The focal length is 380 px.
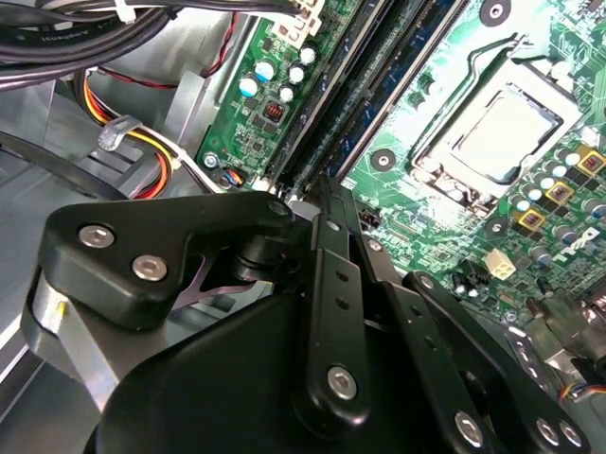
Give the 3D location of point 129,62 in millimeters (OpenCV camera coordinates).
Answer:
(-84, -79, 180)

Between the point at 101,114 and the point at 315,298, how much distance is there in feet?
0.42

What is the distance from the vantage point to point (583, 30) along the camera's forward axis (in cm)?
15.1

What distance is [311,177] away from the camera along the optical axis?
187mm

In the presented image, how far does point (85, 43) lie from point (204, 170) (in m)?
0.09

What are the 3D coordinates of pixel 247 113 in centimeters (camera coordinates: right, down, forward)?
(-2.5, -5.2, 17.5)

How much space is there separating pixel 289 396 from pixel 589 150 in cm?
19.0

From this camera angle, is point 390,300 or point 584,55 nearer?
point 390,300

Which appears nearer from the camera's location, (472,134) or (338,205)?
(338,205)

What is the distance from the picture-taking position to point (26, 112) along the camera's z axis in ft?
0.43

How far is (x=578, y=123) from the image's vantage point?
0.17 meters

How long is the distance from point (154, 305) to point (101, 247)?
0.01 metres

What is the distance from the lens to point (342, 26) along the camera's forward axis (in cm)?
15.2

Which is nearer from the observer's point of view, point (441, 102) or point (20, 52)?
point (20, 52)

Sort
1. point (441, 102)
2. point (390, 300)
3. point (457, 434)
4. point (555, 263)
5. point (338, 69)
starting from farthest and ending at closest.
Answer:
point (555, 263)
point (441, 102)
point (338, 69)
point (390, 300)
point (457, 434)

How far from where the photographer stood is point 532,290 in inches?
8.91

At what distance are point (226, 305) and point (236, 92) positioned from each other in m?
0.15

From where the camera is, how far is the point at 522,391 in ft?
0.28

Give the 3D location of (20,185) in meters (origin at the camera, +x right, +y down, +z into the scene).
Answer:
(-0.094, -0.013, 0.124)

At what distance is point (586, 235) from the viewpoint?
0.20 m

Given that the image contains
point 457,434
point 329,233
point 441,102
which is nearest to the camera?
point 457,434

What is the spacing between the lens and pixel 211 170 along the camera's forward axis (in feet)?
0.62

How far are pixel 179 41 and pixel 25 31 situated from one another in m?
0.08
